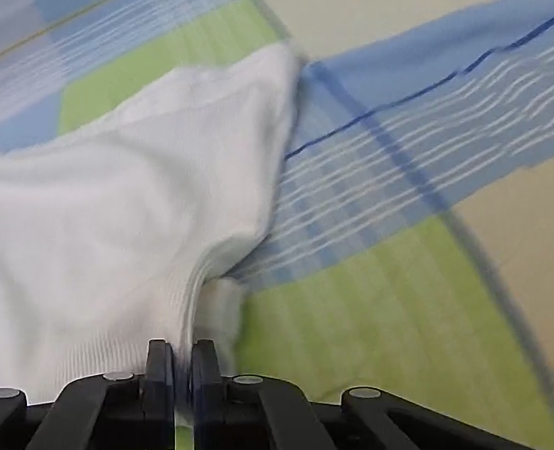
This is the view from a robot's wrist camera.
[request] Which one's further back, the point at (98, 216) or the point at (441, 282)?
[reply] the point at (98, 216)
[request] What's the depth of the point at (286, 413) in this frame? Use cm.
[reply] approx. 8.5 centimetres
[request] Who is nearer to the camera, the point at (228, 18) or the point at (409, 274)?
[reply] the point at (409, 274)
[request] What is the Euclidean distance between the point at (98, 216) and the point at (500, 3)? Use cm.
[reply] approx. 24.7 centimetres
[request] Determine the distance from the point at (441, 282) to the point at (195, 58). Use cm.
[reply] approx. 25.6 centimetres
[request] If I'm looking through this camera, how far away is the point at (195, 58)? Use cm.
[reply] approx. 35.9 centimetres
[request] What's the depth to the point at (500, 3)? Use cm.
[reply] approx. 26.5 centimetres
